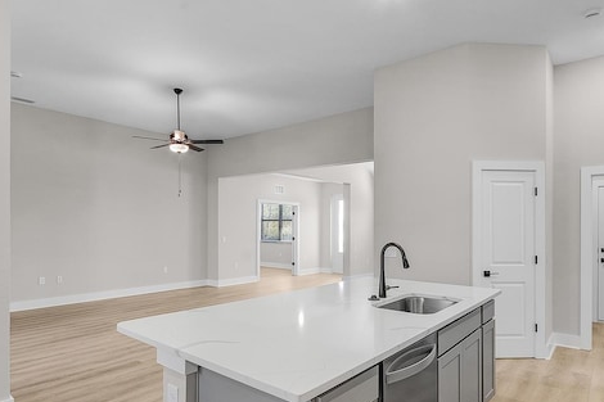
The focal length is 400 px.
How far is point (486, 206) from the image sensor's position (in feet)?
13.9

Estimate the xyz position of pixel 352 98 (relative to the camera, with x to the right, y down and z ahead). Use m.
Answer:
(0.75, -1.52, 6.03)

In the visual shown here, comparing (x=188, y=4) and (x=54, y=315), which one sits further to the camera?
(x=54, y=315)

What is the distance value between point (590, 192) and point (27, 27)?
6.04 metres

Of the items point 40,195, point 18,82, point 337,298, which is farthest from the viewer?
point 40,195

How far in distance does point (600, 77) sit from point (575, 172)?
3.45 ft

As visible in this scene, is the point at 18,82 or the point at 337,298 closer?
the point at 337,298

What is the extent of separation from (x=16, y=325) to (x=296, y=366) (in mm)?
5569

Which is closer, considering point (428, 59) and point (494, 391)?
point (494, 391)

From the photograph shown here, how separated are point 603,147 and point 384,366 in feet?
14.1

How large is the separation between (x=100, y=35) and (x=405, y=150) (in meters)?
3.41

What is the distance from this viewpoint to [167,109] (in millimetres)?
6547

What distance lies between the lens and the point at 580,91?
4.64 metres

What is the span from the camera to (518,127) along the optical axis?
425cm

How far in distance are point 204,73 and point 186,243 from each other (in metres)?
4.47

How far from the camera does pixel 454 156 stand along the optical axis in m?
4.33

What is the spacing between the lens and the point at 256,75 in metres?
5.10

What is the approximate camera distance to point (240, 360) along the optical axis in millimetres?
1419

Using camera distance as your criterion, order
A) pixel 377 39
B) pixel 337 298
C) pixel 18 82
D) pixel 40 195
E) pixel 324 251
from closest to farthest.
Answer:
pixel 337 298 → pixel 377 39 → pixel 18 82 → pixel 40 195 → pixel 324 251

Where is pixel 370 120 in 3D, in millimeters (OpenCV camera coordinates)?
(1086, -1278, 6437)

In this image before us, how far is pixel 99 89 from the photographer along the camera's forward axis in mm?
5517

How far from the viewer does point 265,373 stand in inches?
51.3

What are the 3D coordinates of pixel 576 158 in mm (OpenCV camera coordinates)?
(3088, -470, 4603)
